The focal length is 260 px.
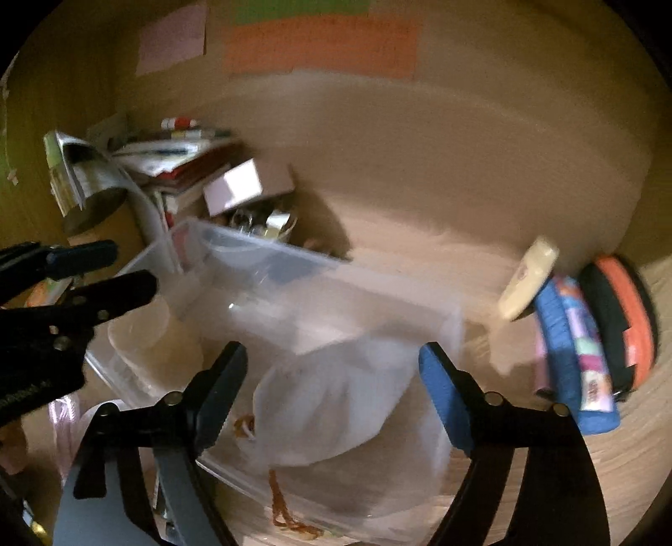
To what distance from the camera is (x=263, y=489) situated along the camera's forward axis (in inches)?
3.25

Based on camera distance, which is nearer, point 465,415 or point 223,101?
point 465,415

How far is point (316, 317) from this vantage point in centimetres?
23.5

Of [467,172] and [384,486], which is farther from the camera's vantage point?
[467,172]

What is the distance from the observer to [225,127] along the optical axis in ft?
0.801

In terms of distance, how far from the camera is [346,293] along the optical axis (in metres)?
0.201

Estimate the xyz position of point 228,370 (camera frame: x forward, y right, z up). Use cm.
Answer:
(9.0, -4.0, -3.5)

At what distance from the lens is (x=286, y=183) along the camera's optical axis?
256mm

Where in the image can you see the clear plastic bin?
[445, 332]

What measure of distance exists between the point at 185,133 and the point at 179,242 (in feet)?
0.403

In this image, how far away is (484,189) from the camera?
0.213 metres

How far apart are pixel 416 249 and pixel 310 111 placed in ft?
0.615

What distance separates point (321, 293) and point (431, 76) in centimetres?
21.7

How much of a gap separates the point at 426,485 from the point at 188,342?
0.201 meters

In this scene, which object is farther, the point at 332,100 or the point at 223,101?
the point at 223,101

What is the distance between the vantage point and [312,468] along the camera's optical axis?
140 millimetres

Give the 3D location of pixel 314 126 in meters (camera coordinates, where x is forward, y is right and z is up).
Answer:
(0.226, -0.017, 0.152)

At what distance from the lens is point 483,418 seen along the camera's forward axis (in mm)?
61
